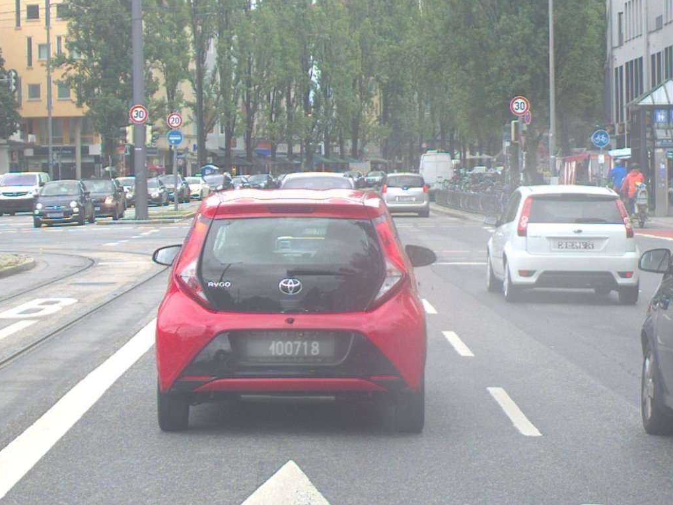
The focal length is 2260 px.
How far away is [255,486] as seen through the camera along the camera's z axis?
1140 cm

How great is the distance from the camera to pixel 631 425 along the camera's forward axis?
1441cm

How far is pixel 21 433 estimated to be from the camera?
1346 cm

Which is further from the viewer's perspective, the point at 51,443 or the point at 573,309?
the point at 573,309

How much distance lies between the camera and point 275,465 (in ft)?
40.5

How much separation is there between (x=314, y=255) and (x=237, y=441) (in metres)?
1.29

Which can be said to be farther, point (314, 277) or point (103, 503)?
point (314, 277)

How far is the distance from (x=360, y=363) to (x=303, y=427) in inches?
48.0

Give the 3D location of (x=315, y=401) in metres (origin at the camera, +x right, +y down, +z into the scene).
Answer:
(-0.12, 0.83, 12.73)

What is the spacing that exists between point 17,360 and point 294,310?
262 inches

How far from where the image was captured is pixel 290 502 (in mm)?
10769

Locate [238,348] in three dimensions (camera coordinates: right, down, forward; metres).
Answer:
(-0.55, 0.54, 12.78)

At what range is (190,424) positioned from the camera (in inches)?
506

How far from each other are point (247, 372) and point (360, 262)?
2.91 ft

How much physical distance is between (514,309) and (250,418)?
40.9 feet

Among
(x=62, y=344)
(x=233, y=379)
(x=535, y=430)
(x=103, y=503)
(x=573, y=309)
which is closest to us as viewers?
(x=103, y=503)

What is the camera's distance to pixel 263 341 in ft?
41.8

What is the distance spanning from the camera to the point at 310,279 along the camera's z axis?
41.8ft

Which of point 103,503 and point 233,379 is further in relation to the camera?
point 233,379

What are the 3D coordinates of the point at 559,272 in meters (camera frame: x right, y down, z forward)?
(2.67, 0.24, 27.08)

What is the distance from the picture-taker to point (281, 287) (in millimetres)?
12778

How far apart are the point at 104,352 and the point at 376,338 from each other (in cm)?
745

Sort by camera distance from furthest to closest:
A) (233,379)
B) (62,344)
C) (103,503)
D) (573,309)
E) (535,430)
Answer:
(573,309) > (62,344) > (535,430) > (233,379) > (103,503)
